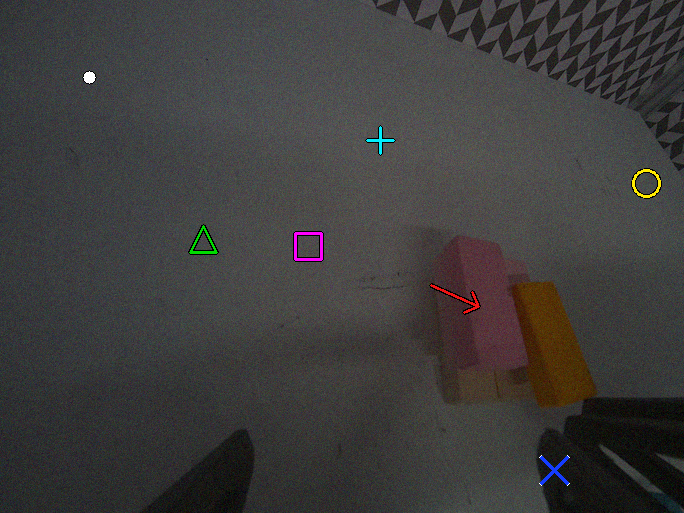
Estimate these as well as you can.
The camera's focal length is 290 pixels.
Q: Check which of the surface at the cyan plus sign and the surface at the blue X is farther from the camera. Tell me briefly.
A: It would be the surface at the cyan plus sign.
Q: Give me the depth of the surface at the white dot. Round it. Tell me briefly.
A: About 18 cm from the camera.
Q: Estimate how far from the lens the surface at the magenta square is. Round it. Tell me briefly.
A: 16 cm from the camera.
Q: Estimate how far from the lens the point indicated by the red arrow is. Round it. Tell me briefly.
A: About 13 cm.
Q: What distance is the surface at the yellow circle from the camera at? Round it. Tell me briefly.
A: It's 35 cm away.
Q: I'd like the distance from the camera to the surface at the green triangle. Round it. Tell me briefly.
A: The surface at the green triangle sits about 15 cm away.
